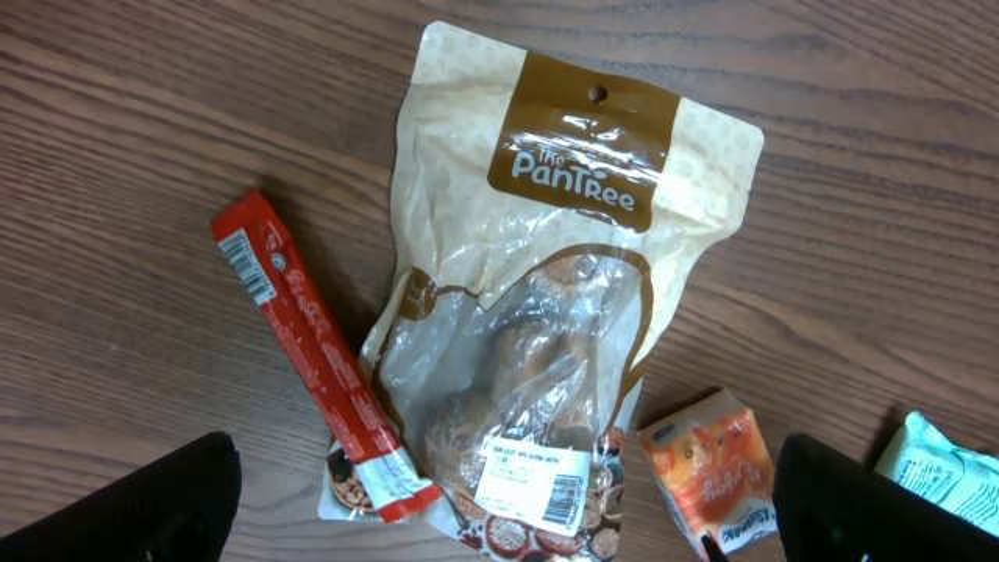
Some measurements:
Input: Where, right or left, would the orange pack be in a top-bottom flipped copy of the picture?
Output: Right
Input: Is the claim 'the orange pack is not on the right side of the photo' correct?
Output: No
